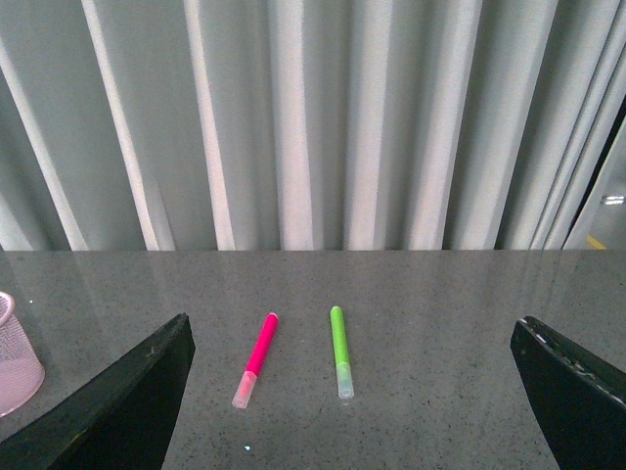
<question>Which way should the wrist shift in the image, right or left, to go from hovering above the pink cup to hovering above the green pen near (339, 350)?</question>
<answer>right</answer>
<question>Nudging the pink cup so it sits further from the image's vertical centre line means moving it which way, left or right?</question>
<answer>left</answer>
